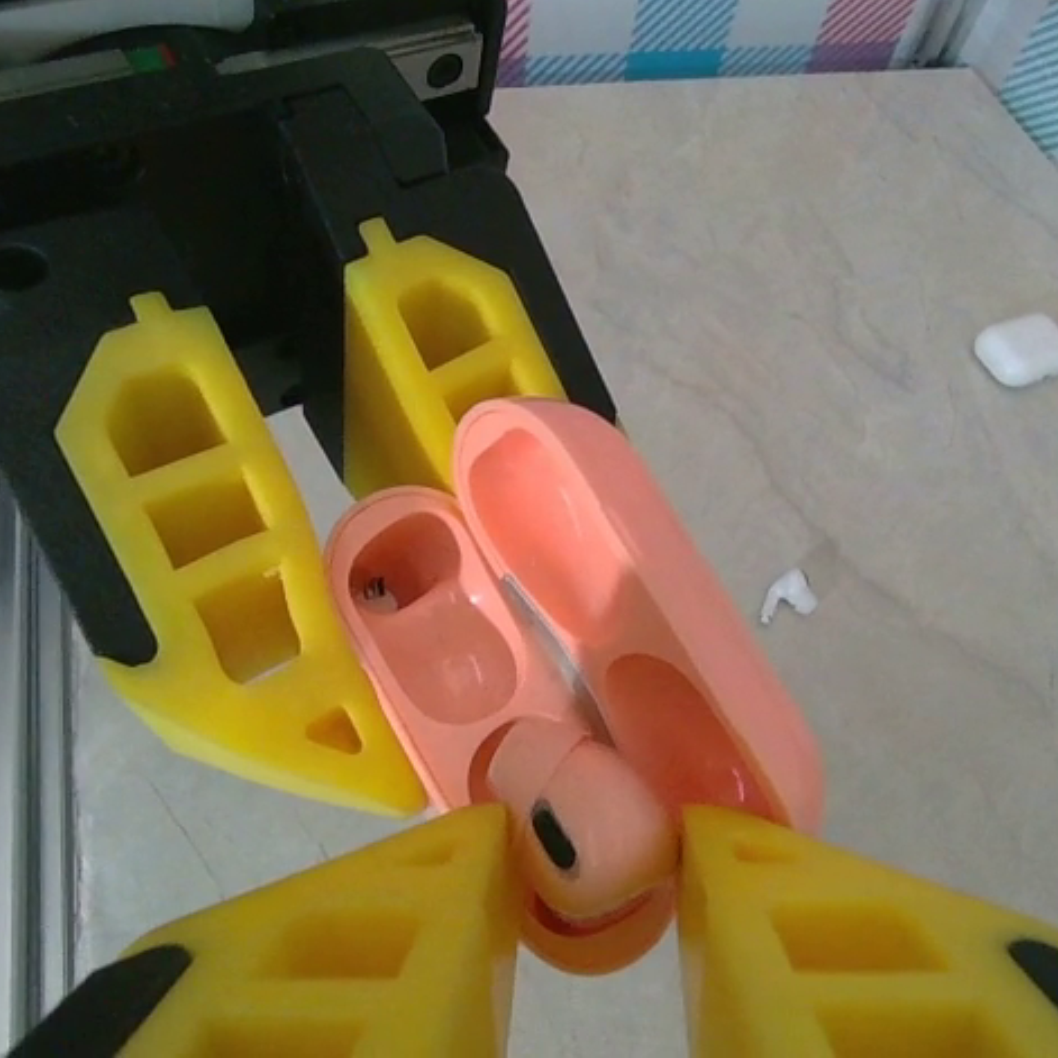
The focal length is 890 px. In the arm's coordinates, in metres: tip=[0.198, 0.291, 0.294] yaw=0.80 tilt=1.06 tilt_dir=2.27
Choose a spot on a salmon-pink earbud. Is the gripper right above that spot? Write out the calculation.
Salmon-pink earbud: at (594, 823)
Going straight down, the gripper lands at: (592, 854)
Error right in the image ≈ -0.001 m
Error up in the image ≈ 0.000 m
Image right, in the arm's axes = (cos(yaw), sin(yaw)) = (cos(0.80), sin(0.80)) = (0.697, 0.717)
Image up, in the arm's axes = (-sin(yaw), cos(yaw)) = (-0.717, 0.697)
Move = error right × image right + error up × image up = -0.001 × (0.697, 0.717) + 0.000 × (-0.717, 0.697) = (-0.001, -0.001) m
Goal = tip + move = (0.198, 0.291) + (-0.001, -0.001) = (0.197, 0.290) m
Length of the move = √((-0.001)² + (-0.001)²) = 0.001 m
Lined up (within 0.02 m)? 0.001 < 0.02, so yes
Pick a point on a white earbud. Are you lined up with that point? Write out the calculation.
White earbud: at (785, 594)
Going straight down, the gripper lands at: (592, 854)
Error right in the image ≈ 0.146 m
Error up in the image ≈ 0.191 m
Image right, in the arm's axes = (cos(yaw), sin(yaw)) = (cos(0.80), sin(0.80)) = (0.697, 0.717)
Image up, in the arm's axes = (-sin(yaw), cos(yaw)) = (-0.717, 0.697)
Move = error right × image right + error up × image up = 0.146 × (0.697, 0.717) + 0.191 × (-0.717, 0.697) = (-0.035, 0.238) m
Goal = tip + move = (0.198, 0.291) + (-0.035, 0.238) = (0.163, 0.529) m
Length of the move = √((-0.035)² + 0.238²) = 0.241 m
Lined up (within 0.02 m)? 0.241 ≥ 0.02, so no
